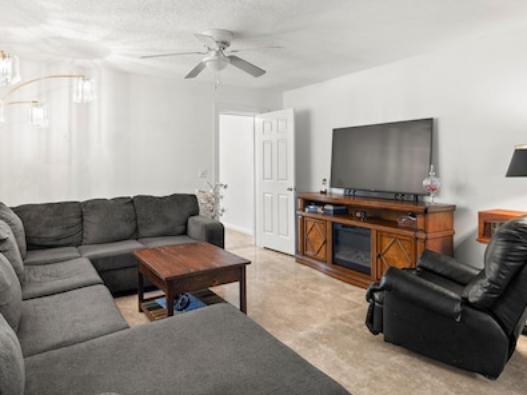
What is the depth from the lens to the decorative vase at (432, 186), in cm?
357.4
